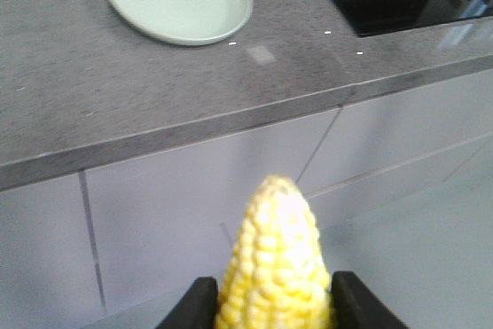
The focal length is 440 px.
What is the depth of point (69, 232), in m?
0.61
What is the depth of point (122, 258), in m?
0.78
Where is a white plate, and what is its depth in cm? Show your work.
Location: (188, 22)
Endpoints: (129, 22), (246, 22)
Apparent span = 246 - 129 = 117 px
Real span ≈ 15.7 cm
Distance from the camera = focal length * real span / apparent span = 440 * 15.7 / 117 = 59.0 cm
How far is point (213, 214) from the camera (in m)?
0.80
